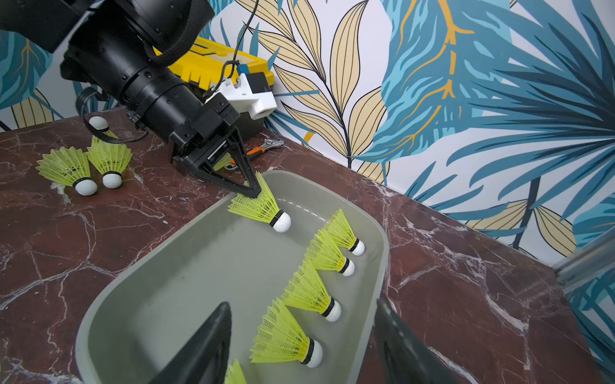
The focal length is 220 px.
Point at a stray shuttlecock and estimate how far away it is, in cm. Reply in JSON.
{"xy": [306, 295], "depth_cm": 27.9}
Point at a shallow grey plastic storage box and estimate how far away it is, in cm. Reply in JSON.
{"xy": [227, 259], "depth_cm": 33.7}
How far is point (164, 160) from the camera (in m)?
0.478
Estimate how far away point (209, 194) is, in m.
0.433
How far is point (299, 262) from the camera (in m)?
0.356
